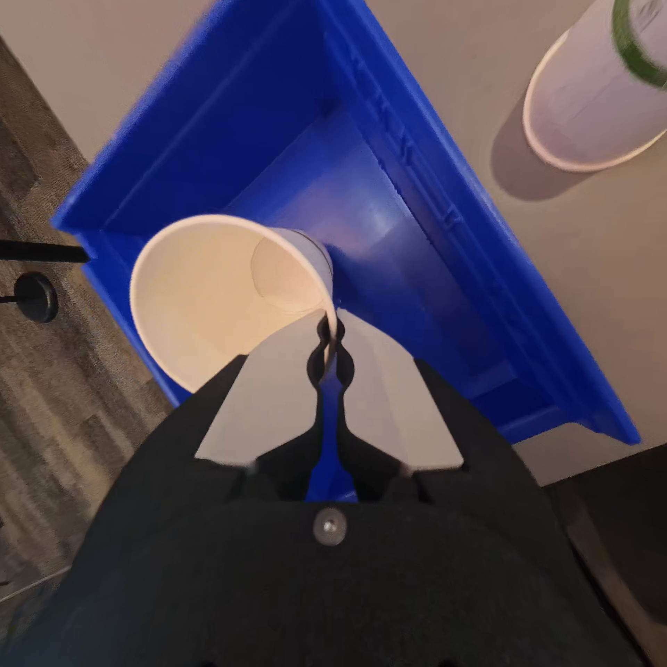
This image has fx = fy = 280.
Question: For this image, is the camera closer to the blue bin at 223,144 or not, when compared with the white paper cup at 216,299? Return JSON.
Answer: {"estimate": false}

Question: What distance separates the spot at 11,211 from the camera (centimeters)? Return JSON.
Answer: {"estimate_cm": 130.1}

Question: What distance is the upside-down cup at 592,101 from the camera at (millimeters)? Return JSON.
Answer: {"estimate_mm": 150}

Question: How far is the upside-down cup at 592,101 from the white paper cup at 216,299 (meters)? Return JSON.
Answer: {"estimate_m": 0.227}

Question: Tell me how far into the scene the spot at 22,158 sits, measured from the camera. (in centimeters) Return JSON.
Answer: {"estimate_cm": 122.8}

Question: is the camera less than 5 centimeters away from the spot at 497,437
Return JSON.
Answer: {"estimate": false}

